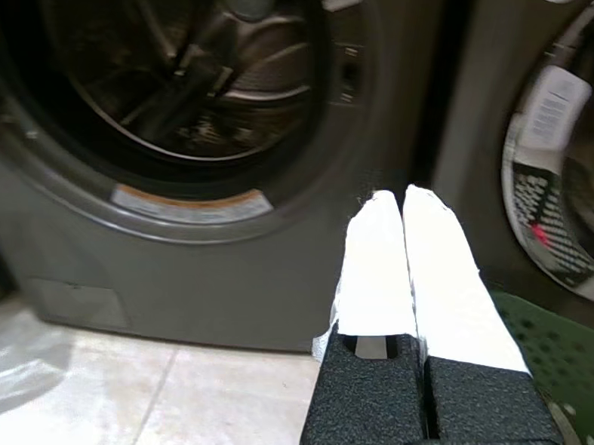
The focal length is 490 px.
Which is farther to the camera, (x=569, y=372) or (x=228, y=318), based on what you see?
(x=228, y=318)

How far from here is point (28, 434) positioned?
2.885 ft

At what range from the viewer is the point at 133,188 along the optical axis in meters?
0.802

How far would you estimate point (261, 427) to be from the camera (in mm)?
882

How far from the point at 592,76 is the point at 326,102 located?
32.8 cm

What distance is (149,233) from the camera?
2.680 ft

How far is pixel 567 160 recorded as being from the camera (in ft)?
1.903

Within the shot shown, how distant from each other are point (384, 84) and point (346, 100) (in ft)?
0.234

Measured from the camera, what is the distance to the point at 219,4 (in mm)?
1083

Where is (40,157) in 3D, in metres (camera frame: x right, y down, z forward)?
(-0.377, -0.097, 0.781)

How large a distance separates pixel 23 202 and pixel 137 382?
37.5 centimetres

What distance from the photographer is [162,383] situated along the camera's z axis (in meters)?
0.947

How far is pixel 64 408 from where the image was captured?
0.913 metres

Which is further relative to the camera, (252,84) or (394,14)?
(252,84)

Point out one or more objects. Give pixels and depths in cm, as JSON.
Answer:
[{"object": "basket", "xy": [585, 382], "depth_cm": 69.3}]

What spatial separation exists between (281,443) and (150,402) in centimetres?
24.9

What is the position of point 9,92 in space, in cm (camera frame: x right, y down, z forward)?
(-38.9, -17.8, 72.5)

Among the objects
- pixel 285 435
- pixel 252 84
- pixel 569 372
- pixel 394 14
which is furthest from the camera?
pixel 252 84
